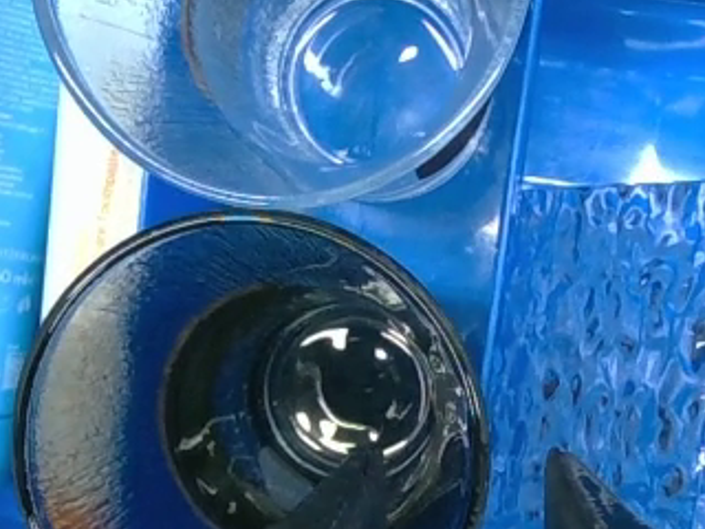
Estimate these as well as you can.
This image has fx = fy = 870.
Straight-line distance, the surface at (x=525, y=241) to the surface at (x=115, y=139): 0.09 metres.
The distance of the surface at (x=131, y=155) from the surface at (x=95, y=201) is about 0.10 metres.
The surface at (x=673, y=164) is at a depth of 0.24 metres.
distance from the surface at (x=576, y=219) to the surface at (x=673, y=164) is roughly 0.08 metres
